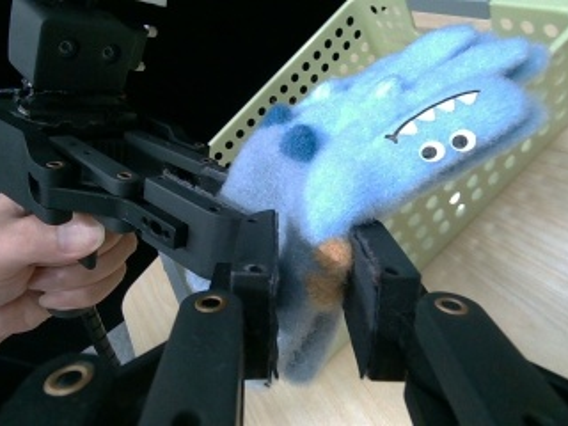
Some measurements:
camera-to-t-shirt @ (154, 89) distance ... no t-shirt in view
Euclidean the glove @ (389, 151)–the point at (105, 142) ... 13 centimeters
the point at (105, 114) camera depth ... 17 centimeters
